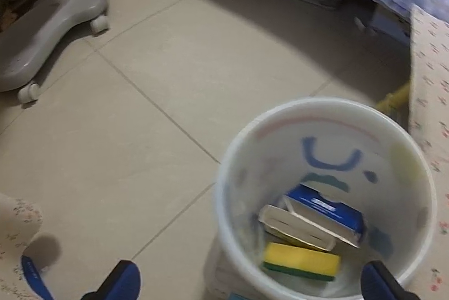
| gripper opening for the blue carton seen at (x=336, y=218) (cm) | 3.6 |
